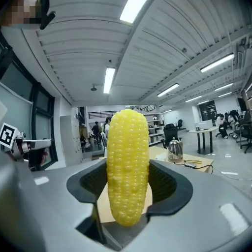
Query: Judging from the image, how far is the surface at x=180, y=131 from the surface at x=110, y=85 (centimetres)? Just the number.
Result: 530
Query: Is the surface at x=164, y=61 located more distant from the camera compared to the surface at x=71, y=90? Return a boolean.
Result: false
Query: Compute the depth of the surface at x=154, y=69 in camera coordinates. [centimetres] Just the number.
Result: 184
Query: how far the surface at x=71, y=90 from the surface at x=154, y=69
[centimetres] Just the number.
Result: 301
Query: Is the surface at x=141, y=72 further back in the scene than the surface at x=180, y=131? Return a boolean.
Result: false
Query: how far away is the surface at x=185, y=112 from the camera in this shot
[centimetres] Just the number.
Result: 413
